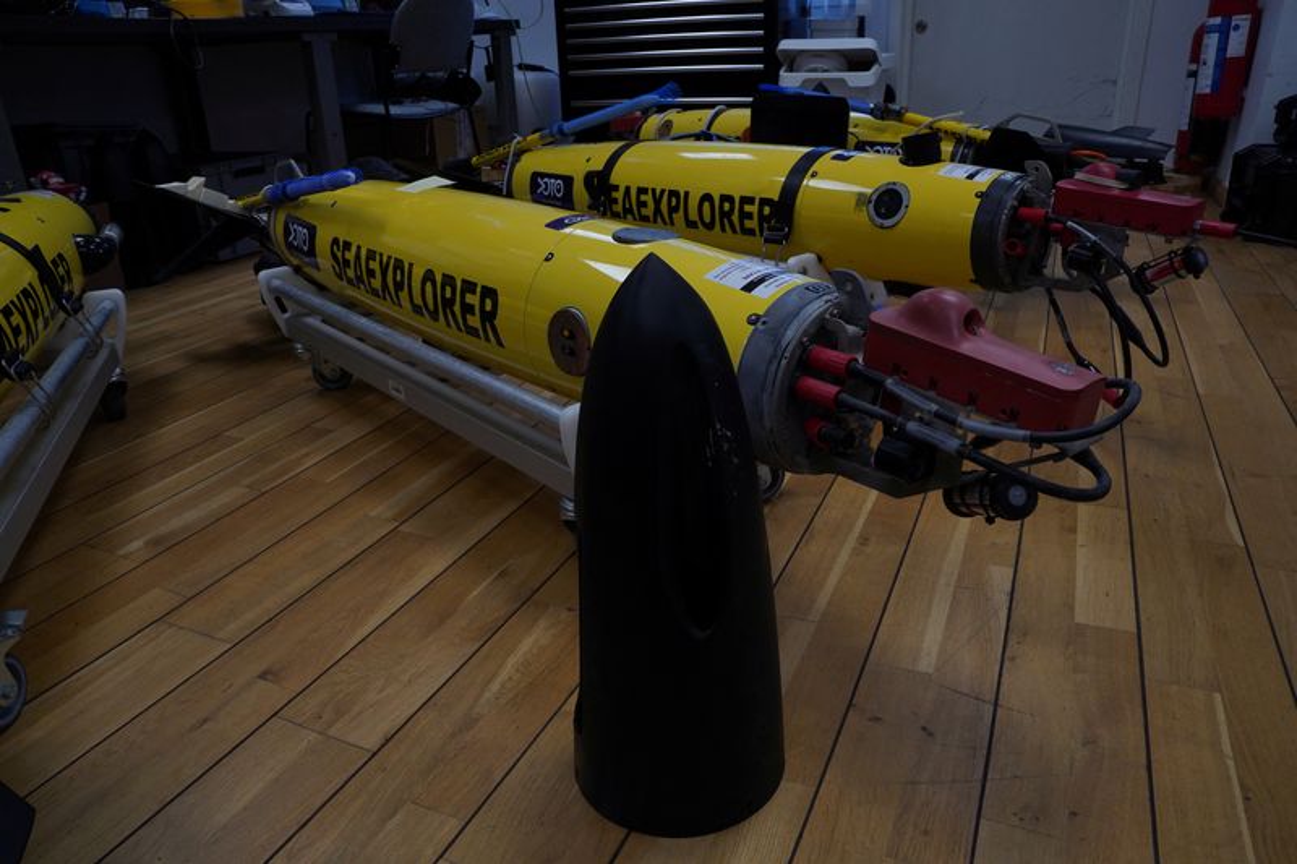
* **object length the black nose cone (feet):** 2.3
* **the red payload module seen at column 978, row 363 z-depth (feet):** 5.3
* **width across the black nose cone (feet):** 0.7
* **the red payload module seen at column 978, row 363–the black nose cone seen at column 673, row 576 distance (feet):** 1.7
